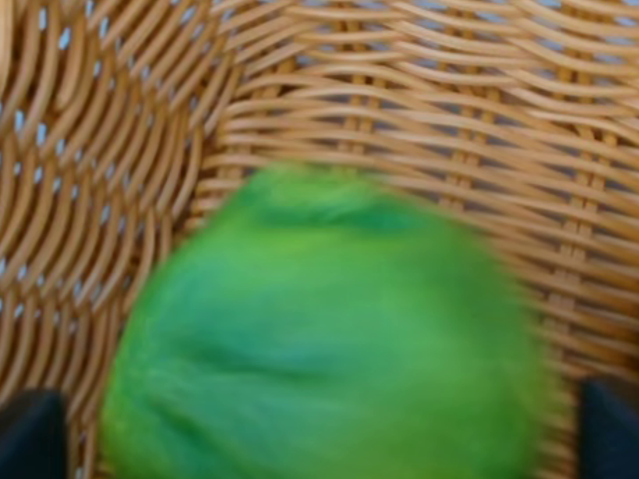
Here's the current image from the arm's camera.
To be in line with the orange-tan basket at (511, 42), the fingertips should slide 4.3 centimetres right.
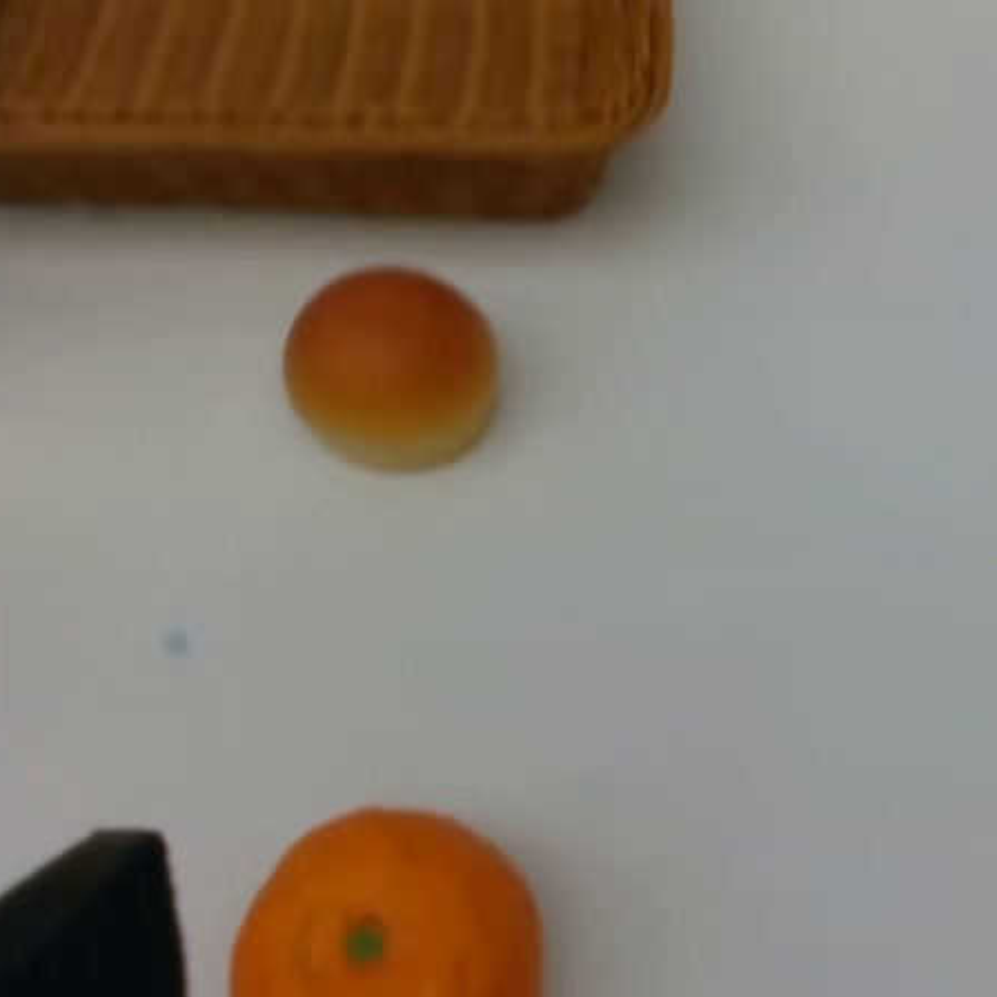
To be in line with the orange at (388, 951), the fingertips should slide 6.6 centimetres left.
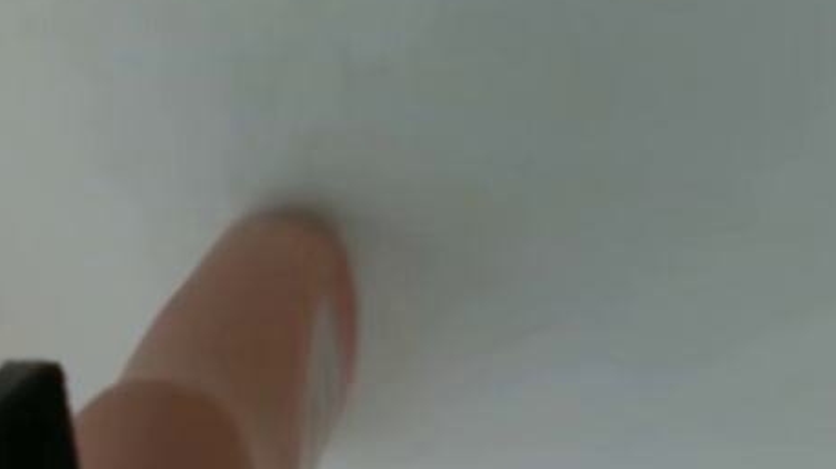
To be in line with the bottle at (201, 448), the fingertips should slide 4.0 centimetres left.
